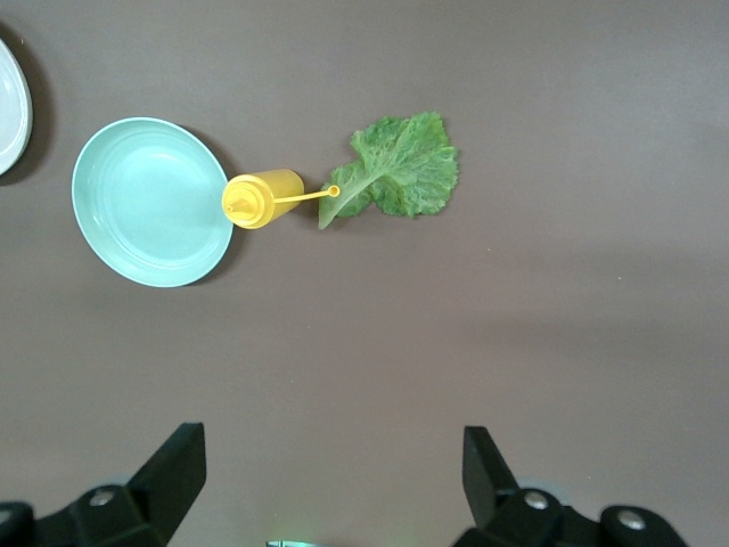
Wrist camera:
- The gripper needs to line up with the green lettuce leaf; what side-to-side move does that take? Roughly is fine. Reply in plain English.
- 54 millimeters right to line up with the green lettuce leaf.
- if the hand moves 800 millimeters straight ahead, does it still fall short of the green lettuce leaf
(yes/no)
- No
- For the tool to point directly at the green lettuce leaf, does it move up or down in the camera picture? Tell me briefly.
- Up, in its own frame.
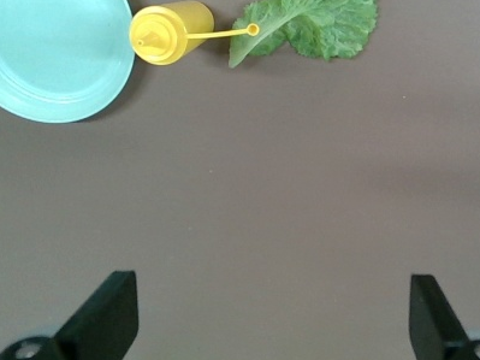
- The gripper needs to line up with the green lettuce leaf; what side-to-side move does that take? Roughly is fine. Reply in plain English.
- 29 millimeters right to line up with the green lettuce leaf.
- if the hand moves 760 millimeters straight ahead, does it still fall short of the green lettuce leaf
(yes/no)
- No
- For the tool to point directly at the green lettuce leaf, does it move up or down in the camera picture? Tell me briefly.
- Up, in its own frame.
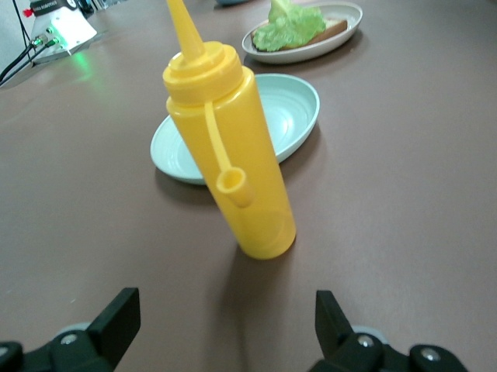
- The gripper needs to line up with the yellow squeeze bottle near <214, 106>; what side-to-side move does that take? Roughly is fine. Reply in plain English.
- 5 millimeters left to line up with the yellow squeeze bottle.
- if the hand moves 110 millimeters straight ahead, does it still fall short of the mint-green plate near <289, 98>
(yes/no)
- Yes
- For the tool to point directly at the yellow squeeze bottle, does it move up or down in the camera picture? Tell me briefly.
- Up, in its own frame.
